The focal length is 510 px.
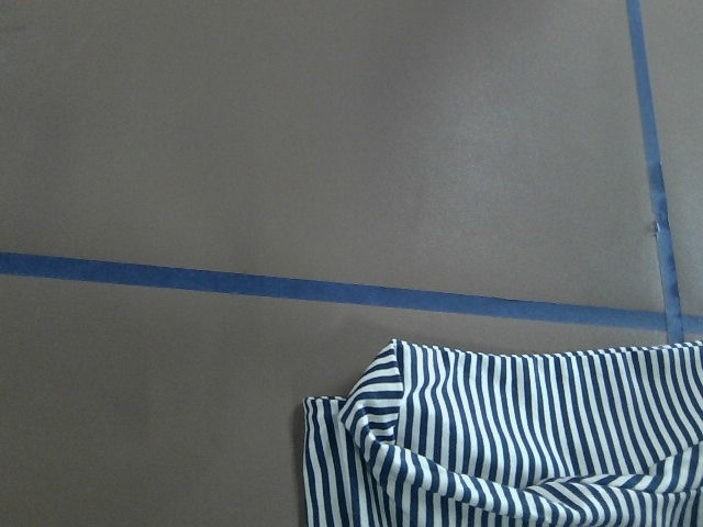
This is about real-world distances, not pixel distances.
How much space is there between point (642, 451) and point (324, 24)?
0.898ft

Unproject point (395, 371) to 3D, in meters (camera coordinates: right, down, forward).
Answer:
(0.019, 0.047, 0.226)

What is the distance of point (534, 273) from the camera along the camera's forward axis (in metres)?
0.27

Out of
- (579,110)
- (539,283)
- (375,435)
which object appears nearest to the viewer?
(375,435)

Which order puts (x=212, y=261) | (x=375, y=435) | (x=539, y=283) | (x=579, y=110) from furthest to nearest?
(x=579, y=110)
(x=539, y=283)
(x=212, y=261)
(x=375, y=435)

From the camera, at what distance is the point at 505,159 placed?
0.28 m

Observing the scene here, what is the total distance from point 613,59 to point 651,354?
7.06 inches

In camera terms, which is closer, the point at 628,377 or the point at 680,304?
the point at 628,377

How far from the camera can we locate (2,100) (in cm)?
24.4

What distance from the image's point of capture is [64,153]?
242mm

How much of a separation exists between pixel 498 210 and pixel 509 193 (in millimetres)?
12

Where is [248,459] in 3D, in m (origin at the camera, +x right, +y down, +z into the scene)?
(-0.044, 0.083, 0.220)

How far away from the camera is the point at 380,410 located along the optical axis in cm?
21.7

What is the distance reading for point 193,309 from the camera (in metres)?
0.23

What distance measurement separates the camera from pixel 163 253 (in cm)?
23.7

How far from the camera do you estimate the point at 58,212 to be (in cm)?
23.4

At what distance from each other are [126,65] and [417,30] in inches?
6.28

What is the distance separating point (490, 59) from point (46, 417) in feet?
0.95

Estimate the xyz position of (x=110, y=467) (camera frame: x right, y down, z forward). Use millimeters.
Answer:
(-100, 83, 211)

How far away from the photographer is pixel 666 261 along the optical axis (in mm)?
281

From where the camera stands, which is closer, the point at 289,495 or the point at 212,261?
the point at 289,495

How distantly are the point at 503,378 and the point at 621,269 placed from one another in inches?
3.71
